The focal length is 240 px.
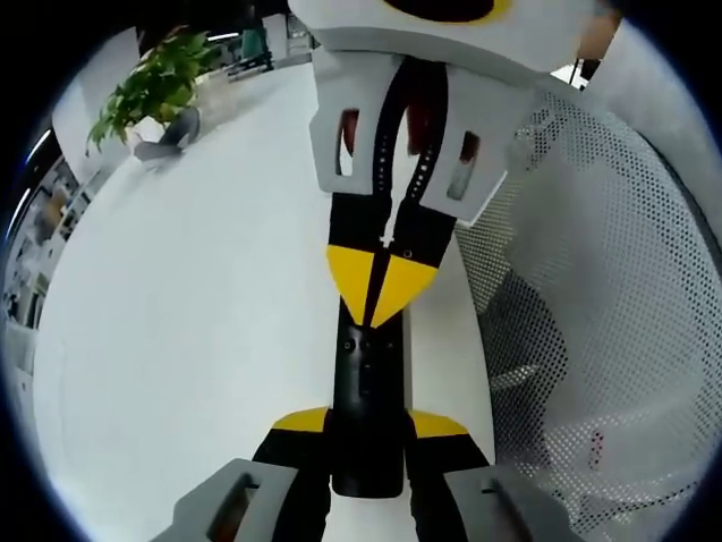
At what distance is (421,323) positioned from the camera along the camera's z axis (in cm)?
14.7

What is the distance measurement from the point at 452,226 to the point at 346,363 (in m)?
0.089

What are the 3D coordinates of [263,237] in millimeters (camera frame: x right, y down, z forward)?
(-85, -30, 195)

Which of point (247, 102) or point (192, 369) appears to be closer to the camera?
point (192, 369)

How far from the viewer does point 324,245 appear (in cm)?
18.6

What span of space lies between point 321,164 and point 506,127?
7.1 cm

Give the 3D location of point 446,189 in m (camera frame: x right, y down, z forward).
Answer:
(0.031, -0.030, 0.081)

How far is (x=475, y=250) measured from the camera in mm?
213

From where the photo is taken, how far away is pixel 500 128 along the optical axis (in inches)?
2.51

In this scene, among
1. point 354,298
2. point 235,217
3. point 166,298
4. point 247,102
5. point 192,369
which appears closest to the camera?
point 354,298

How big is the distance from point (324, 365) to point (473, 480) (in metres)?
0.109

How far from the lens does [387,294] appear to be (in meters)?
0.107

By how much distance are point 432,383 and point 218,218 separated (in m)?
0.246

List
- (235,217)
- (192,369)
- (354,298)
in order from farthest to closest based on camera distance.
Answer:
(235,217)
(192,369)
(354,298)

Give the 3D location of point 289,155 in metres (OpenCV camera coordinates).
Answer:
(-0.090, -0.145, 0.268)

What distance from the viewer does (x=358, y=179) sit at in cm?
8.6

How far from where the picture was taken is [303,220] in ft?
0.662

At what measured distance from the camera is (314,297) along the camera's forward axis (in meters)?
0.162

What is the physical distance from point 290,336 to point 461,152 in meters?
0.140

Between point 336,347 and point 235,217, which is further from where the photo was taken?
point 235,217

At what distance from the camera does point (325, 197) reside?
0.709 ft

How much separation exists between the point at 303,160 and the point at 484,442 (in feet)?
1.032

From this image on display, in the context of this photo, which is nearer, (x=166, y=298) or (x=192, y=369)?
(x=192, y=369)
